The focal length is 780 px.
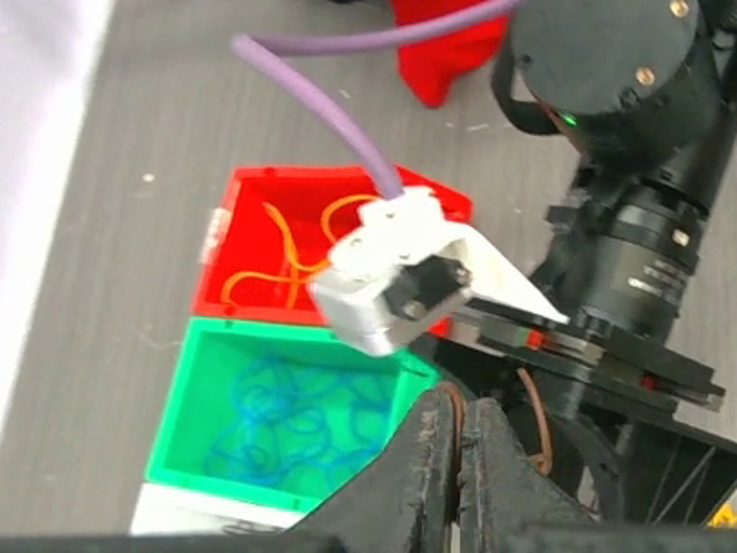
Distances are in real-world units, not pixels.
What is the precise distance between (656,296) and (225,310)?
14.33 inches

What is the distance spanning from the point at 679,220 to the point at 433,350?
10.6cm

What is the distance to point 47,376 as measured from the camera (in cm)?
74.5

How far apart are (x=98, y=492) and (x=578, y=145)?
1.821 feet

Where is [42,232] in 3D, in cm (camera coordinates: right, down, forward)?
(-31.5, -4.1, 81.0)

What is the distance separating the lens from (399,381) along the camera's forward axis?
0.528m

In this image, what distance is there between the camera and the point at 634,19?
0.222 metres

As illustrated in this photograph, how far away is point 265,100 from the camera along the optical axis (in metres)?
0.747

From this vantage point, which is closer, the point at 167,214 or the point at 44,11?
the point at 167,214

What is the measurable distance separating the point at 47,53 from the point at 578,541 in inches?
35.93

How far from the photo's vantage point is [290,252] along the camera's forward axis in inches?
24.93

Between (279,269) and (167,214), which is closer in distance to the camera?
(279,269)

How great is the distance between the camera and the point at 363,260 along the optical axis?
248 mm

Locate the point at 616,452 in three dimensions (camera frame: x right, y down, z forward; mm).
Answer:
(82, 58, 250)

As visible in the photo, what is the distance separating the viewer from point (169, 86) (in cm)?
81.2

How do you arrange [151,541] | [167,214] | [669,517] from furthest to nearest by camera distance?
[167,214] → [669,517] → [151,541]

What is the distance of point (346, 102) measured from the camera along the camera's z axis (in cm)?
70.1

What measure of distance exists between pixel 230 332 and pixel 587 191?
340 millimetres

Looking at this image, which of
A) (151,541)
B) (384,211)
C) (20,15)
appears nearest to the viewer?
(151,541)

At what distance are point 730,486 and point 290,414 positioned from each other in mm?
386

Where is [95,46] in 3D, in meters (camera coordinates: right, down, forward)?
(-0.287, -0.243, 0.884)

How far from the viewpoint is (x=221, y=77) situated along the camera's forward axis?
78.2 centimetres
